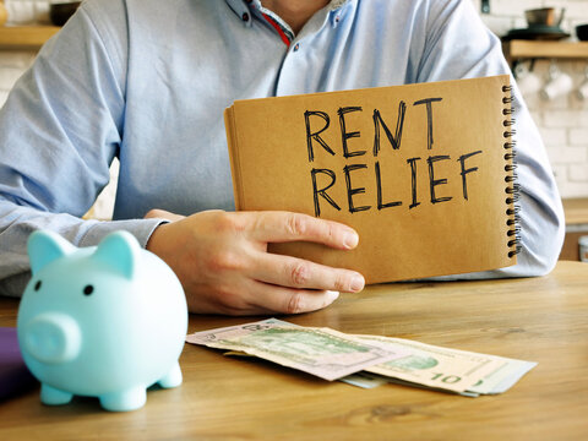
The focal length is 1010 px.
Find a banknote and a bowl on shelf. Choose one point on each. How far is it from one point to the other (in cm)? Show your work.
Banknote: at (299, 348), depth: about 70.6 cm
Bowl on shelf: at (544, 16), depth: about 242.5 cm
Difference in the image plane: about 83.0 cm
Depth difference = 242.5 - 70.6 = 171.9 cm
Distance = sqrt(difference in the image plane^2 + depth difference^2) = sqrt(83.0^2 + 171.9^2) = 190.9 cm
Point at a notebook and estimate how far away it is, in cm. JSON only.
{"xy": [386, 173], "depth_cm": 80.4}
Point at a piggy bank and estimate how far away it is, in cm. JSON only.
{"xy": [101, 321], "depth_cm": 59.2}
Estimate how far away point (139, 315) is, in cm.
60.1
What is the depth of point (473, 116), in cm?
81.5
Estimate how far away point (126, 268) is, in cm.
60.4
